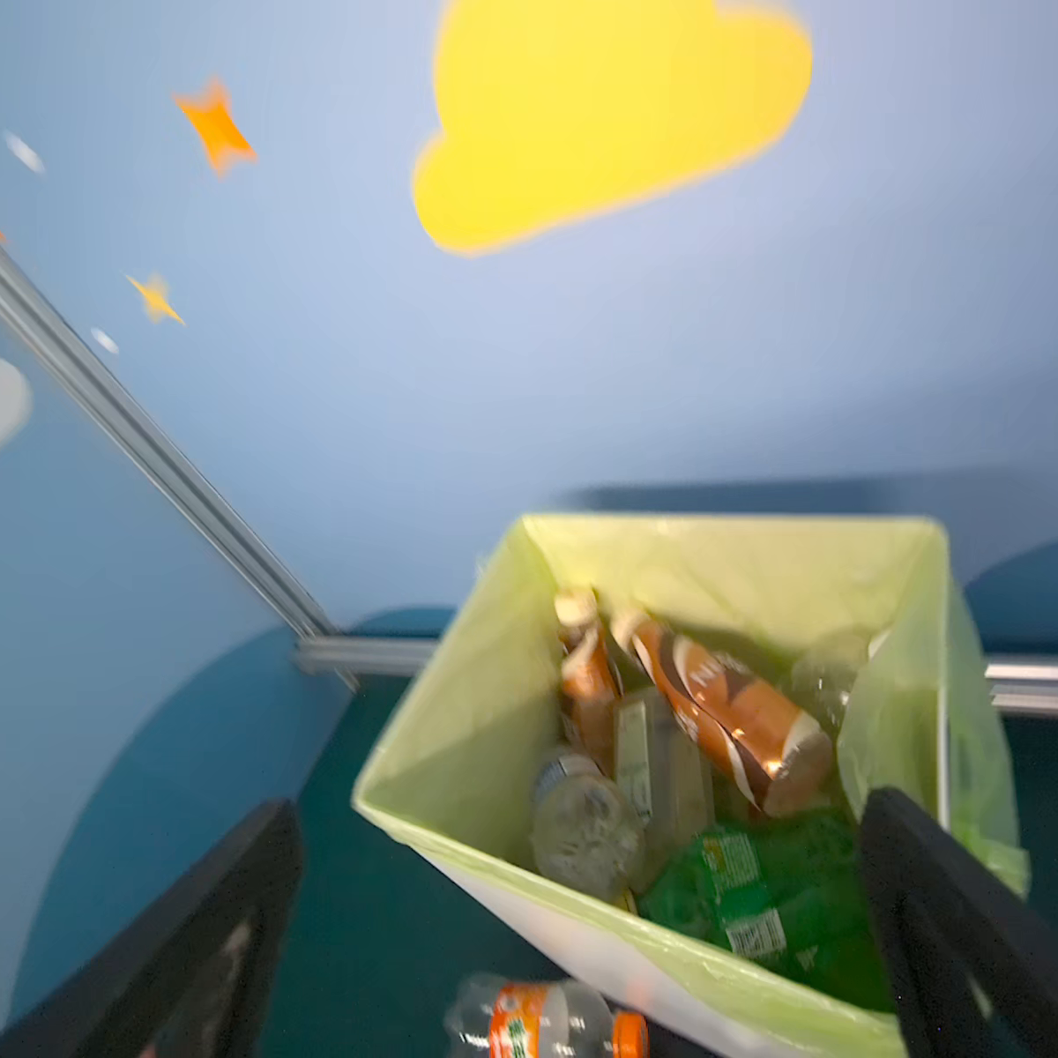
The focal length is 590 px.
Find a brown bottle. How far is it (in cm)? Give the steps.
Pixel: (759, 736)
Endpoints: (688, 734), (751, 672)
Span in the image = sqrt((751 - 688)**2 + (734 - 672)**2) = 88 px
True span ~ 5.7 cm
Depth = focal length * true span / span in the image = 590 * 5.7 / 88 = 38.2 cm
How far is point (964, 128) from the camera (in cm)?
28.3
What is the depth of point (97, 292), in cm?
55.7
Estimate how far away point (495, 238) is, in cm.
39.6
